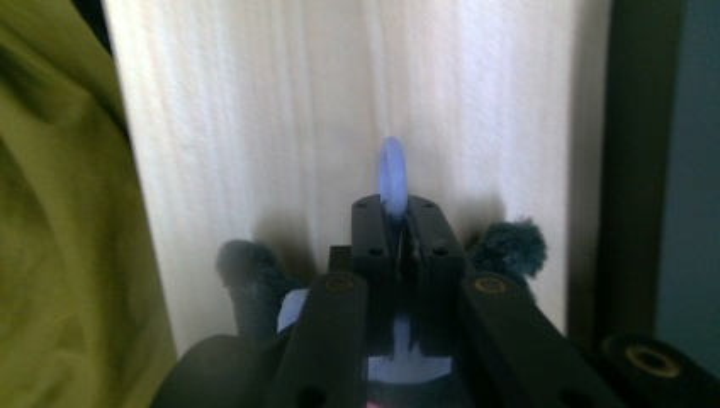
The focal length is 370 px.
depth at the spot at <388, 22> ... 10.7 cm.
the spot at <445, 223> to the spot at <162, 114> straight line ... 9.8 cm.
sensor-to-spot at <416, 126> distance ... 11.3 cm.
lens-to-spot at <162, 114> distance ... 12.1 cm.
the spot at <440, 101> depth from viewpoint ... 11.1 cm.
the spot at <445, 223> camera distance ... 8.3 cm.
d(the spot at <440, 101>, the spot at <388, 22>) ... 2.7 cm.
